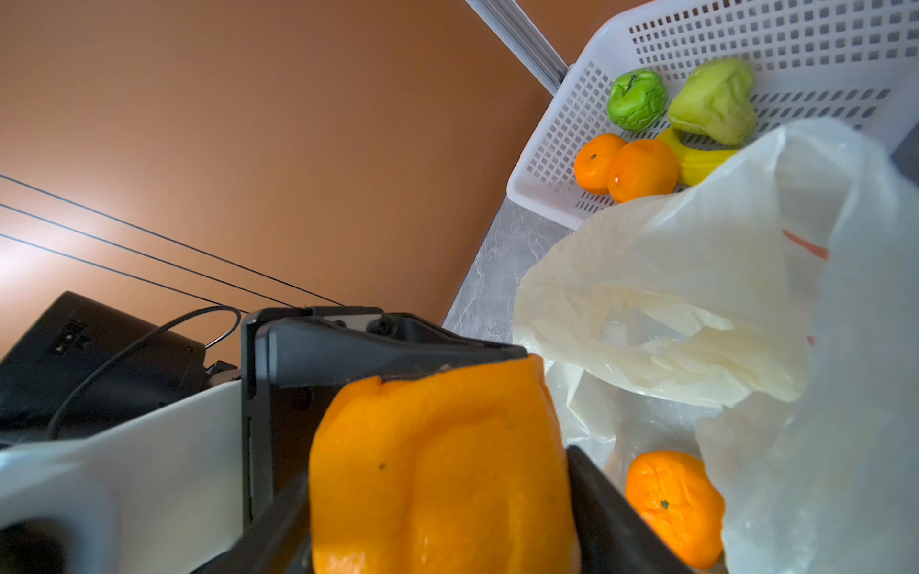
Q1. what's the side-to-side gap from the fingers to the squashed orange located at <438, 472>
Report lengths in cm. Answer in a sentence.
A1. The off-center distance of the squashed orange located at <438, 472> from the gripper centerline is 0.3 centimeters left.

